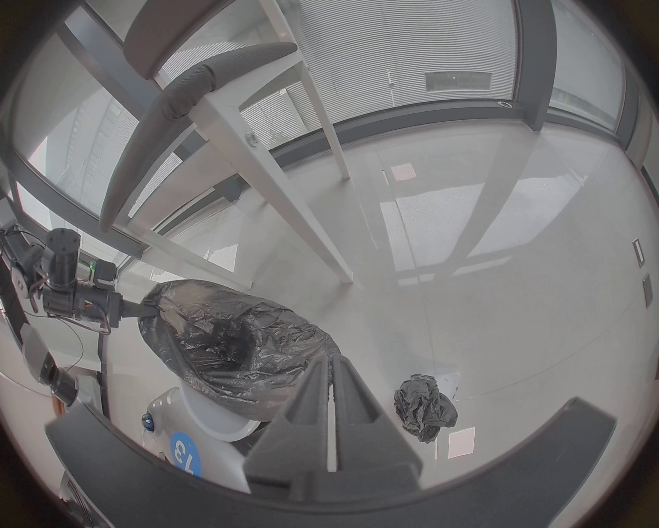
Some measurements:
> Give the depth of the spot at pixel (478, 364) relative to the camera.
0.261m.
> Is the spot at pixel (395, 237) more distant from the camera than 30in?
no
